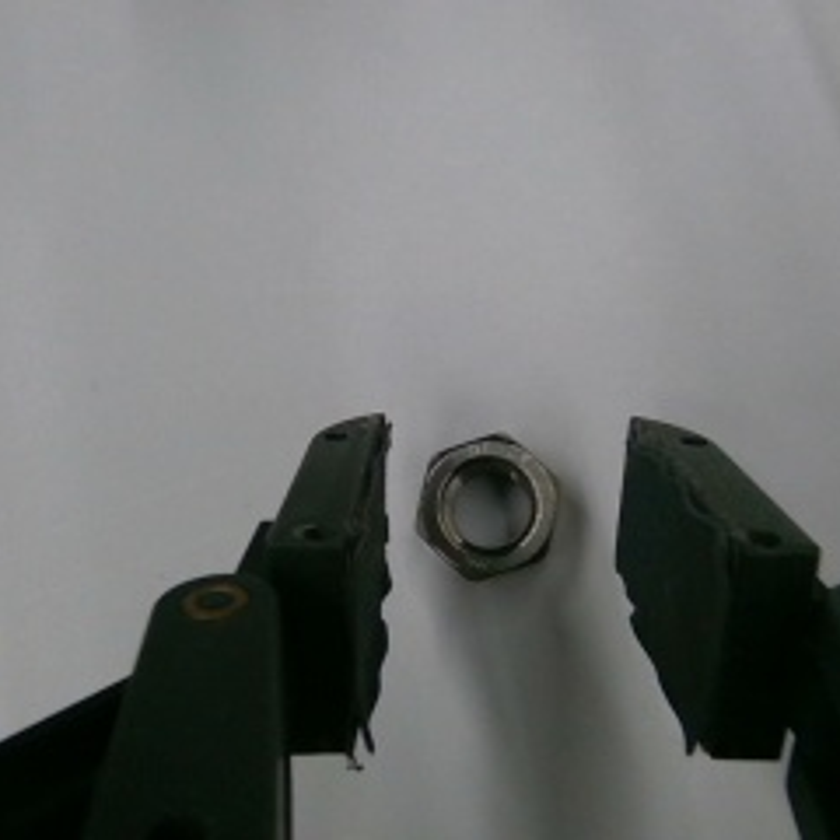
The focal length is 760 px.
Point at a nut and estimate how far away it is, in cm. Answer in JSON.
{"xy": [495, 456], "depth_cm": 11.7}
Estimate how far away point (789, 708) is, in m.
0.071
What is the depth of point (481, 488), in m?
0.127
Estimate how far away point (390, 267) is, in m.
0.139
